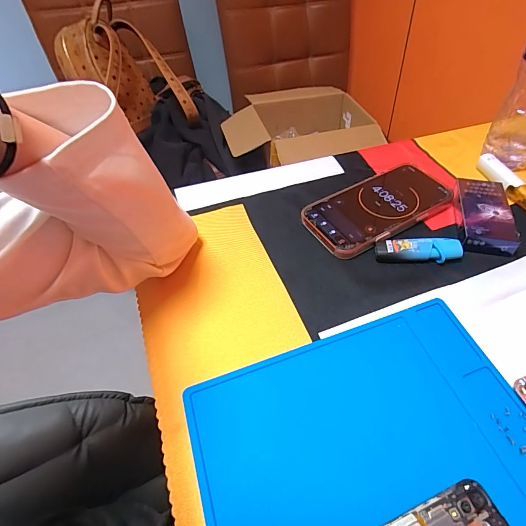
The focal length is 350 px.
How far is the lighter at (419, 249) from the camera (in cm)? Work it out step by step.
Edge pixels: (374, 251), (463, 251)
Actual span across the view ≈ 8.8 cm
Span in pixels = 463 - 374 = 89 px
Distance = focal length * actual span / span in pixels = 350 * 8.8 / 89 = 34.6 cm
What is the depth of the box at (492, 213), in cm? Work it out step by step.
Edge pixels: (489, 181), (489, 254)
Actual span across the view ≈ 7.8 cm
Span in pixels = 254 - 181 = 73 px
Distance = focal length * actual span / span in pixels = 350 * 7.8 / 73 = 37.4 cm
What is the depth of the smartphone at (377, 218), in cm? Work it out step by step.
Edge pixels: (316, 238), (435, 179)
Actual span across the view ≈ 14.8 cm
Span in pixels = sqrt((435 - 316)^2 + (238 - 179)^2) = 133 px
Distance = focal length * actual span / span in pixels = 350 * 14.8 / 133 = 38.9 cm
